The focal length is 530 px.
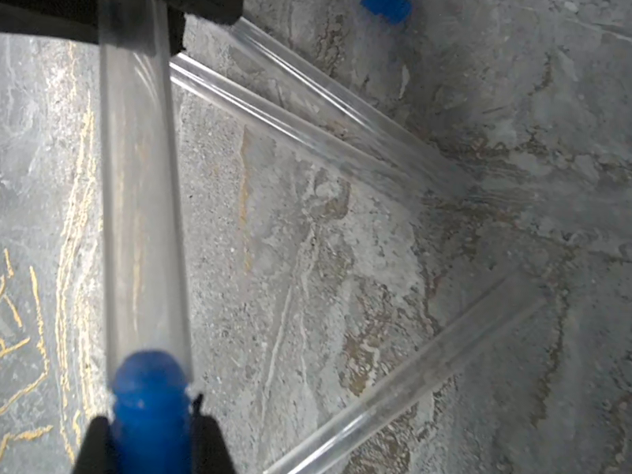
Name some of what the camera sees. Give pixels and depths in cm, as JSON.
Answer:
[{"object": "stopper", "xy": [154, 464], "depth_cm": 8.8}]

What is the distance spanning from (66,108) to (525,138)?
22.2 cm

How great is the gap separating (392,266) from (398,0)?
0.382 ft

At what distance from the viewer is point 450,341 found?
0.274 meters

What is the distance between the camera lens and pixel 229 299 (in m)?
0.264

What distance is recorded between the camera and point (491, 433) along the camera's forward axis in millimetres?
278

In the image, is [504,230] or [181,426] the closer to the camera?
[181,426]

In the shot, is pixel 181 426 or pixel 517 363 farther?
pixel 517 363

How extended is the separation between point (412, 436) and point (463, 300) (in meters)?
0.062

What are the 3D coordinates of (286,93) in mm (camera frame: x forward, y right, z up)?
(262, -15, 67)

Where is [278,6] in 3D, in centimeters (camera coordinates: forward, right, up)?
(26.0, -1.9, 10.8)

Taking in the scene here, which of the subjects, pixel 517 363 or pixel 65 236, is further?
pixel 517 363

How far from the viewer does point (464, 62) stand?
0.269m

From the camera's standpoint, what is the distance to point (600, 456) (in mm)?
282

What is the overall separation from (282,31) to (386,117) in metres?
0.063

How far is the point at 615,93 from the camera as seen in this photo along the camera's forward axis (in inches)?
10.87

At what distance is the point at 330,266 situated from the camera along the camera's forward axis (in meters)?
0.268

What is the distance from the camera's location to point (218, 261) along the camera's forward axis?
0.263 meters
